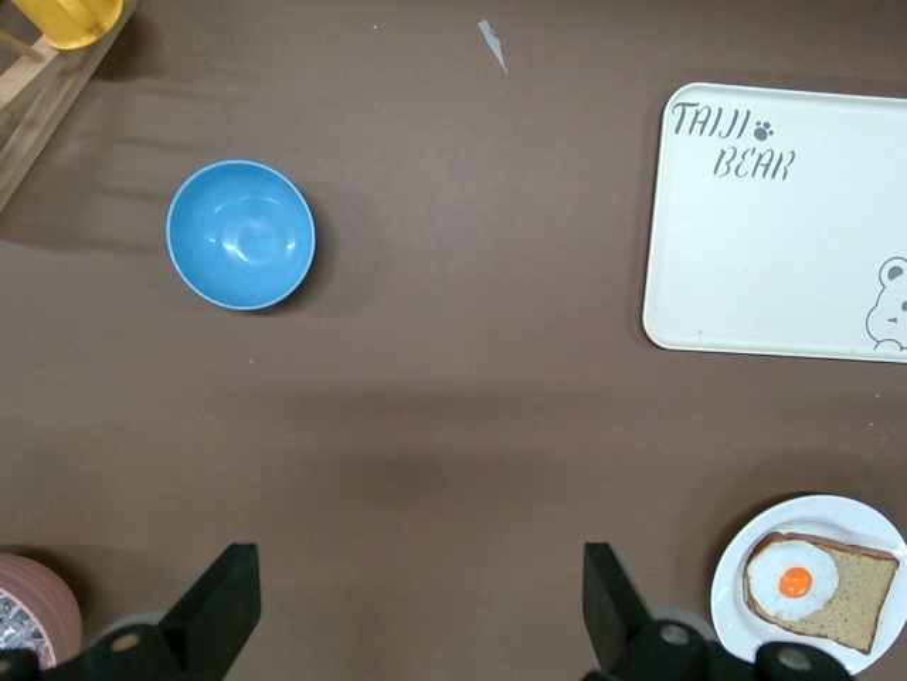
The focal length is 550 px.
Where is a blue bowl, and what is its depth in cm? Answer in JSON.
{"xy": [241, 226], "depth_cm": 53.4}
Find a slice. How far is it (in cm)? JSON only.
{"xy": [848, 617], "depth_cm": 55.5}
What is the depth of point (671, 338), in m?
0.574
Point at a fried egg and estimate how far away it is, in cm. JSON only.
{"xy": [791, 575], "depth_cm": 58.0}
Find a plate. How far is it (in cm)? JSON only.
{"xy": [842, 518], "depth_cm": 57.8}
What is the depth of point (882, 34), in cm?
54.3
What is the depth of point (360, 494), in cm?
58.4
